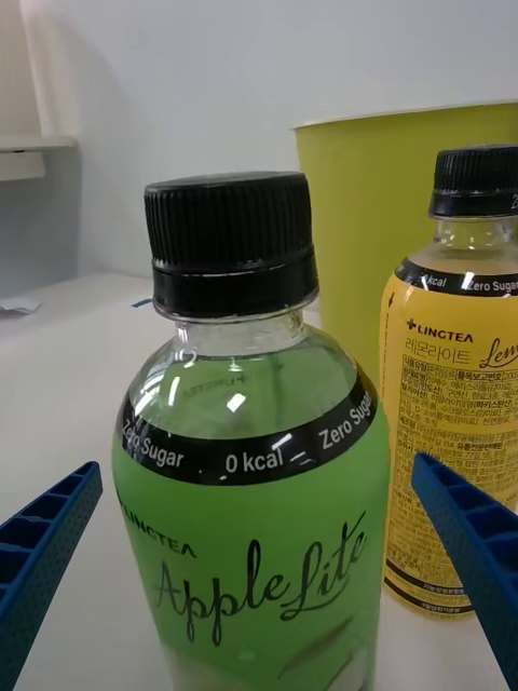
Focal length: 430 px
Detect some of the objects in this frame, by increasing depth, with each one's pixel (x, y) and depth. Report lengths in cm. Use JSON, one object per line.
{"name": "green bottle", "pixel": [250, 452], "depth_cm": 7.2}
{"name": "yellow bottle", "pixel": [449, 353], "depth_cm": 14.4}
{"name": "yellow-green bin", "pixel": [370, 178], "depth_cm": 28.8}

